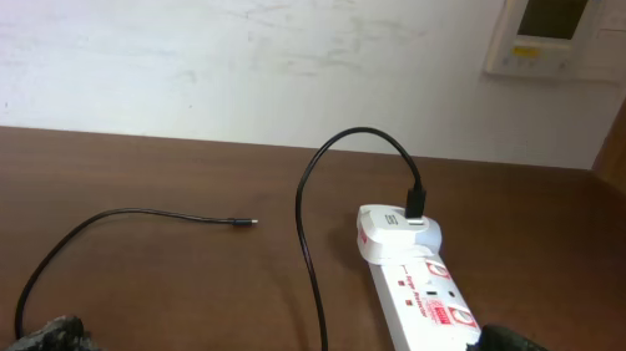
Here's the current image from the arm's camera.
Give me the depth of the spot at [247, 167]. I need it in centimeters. about 56 cm
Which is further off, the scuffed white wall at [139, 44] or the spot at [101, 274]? the scuffed white wall at [139, 44]
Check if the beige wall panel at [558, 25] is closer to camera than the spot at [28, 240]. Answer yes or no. no
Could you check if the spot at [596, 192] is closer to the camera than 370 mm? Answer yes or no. no
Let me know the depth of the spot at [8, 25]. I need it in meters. about 0.51 m
